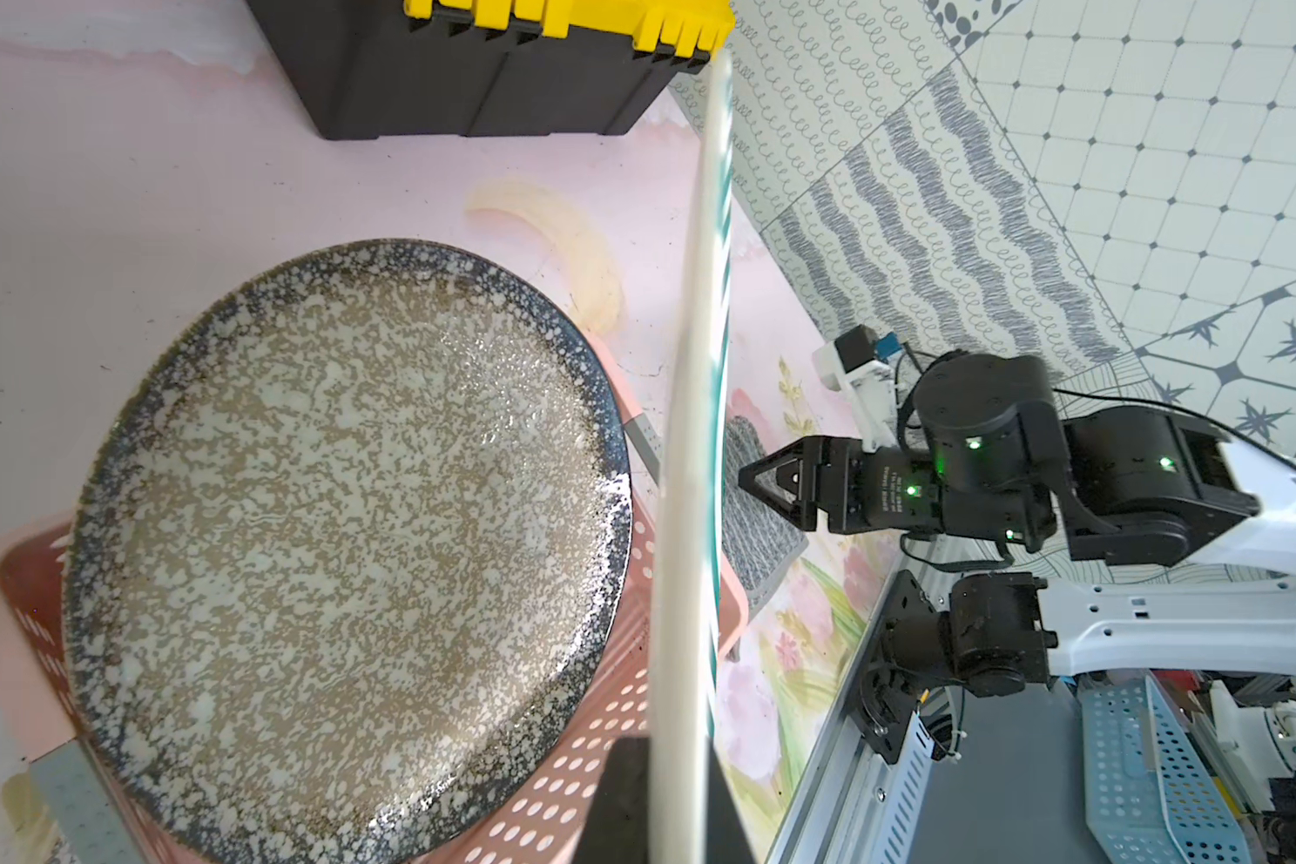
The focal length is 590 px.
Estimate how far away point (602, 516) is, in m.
0.380
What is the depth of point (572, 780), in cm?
30.4
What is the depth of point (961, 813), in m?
0.557
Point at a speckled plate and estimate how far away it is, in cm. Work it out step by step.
Pixel: (348, 554)
Edges: (113, 428), (584, 691)
Apparent span = sqrt((584 - 113)**2 + (691 - 428)**2) = 539 px
True span ~ 26.0 cm
Depth = focal length * true span / apparent span = 590 * 26.0 / 539 = 28.5 cm
